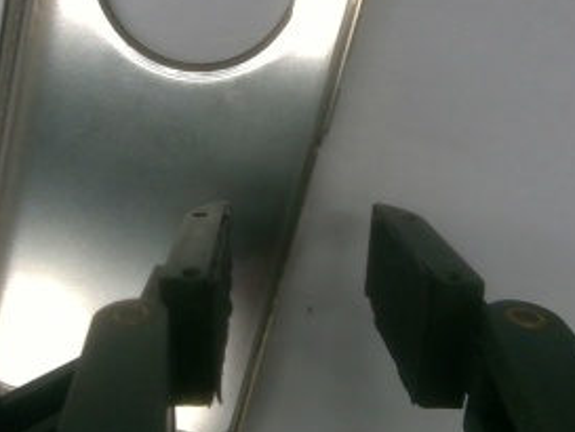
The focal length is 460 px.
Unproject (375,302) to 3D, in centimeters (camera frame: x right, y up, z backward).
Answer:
(1.8, -1.7, -9.4)

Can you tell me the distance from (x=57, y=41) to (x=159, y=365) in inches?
3.78

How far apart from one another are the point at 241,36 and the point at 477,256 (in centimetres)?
8.5

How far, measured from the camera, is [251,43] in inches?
4.58

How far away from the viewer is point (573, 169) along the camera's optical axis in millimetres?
125

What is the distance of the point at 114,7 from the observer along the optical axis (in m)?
0.11

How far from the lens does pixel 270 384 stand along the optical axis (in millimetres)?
131

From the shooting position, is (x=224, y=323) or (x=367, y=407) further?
(x=367, y=407)

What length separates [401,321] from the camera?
0.08 m

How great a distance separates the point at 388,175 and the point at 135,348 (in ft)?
0.27

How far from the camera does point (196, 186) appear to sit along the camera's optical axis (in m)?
0.12

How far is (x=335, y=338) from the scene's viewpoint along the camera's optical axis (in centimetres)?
12.9

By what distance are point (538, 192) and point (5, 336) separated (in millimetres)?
152

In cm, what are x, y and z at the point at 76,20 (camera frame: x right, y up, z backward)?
(-5.4, 5.0, -11.3)

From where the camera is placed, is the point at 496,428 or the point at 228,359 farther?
the point at 228,359

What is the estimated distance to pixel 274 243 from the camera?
12.4cm

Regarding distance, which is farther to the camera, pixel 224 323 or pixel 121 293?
pixel 121 293

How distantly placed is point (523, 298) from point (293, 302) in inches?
2.47

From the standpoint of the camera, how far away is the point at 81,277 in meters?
0.12

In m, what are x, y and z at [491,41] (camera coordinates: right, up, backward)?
(0.052, 0.045, -0.119)

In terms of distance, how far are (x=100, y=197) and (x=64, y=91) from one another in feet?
0.10
